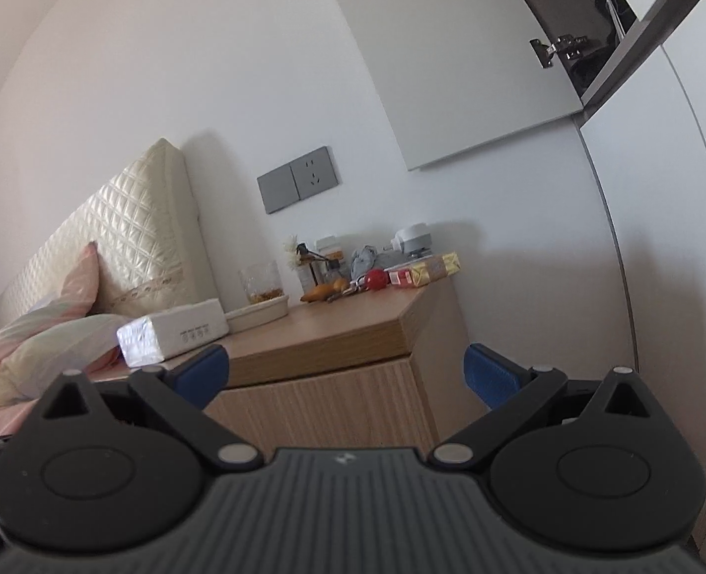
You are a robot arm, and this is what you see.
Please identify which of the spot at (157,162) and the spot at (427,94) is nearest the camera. Looks like the spot at (427,94).
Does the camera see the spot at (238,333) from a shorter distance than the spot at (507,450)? No
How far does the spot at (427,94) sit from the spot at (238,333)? Close to 20.4 in.
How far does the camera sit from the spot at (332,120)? The spot at (332,120) sits about 27.0 in away.
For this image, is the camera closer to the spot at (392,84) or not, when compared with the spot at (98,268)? Yes
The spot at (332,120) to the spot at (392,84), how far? I'd say 5.6 in.
